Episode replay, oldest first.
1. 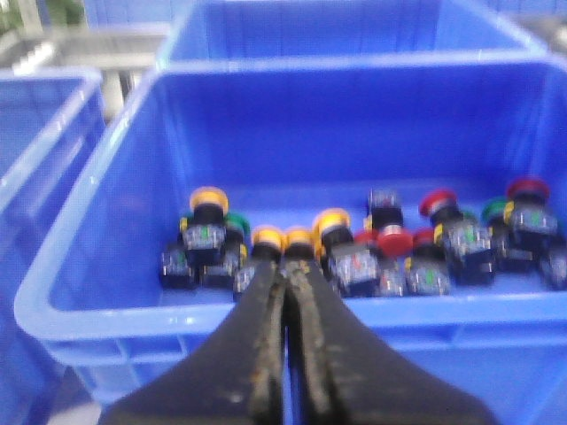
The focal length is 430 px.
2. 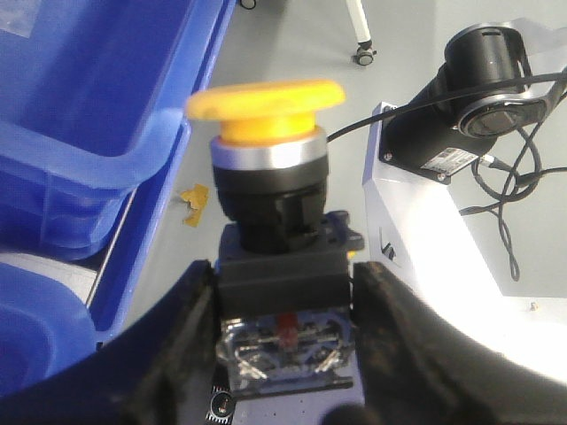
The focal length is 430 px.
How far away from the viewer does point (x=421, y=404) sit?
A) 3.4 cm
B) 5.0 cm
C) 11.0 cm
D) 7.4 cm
D
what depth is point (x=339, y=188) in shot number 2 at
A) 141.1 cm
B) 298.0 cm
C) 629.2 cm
A
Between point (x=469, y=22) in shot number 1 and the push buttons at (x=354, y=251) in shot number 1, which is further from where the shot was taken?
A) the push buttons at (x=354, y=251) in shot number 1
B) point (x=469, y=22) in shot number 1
B
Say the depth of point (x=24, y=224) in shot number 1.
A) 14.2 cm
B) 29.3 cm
B
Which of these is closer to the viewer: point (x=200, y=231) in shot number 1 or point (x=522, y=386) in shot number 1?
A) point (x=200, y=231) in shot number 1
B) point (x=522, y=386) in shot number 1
B
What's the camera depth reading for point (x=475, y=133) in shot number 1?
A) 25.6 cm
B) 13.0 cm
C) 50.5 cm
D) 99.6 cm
C
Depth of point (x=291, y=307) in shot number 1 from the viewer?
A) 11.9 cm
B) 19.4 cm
A
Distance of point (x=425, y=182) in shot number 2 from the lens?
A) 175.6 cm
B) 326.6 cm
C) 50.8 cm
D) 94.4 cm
C
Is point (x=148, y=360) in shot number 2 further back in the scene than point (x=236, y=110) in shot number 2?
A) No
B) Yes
A
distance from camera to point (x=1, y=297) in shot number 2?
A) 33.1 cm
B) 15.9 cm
B
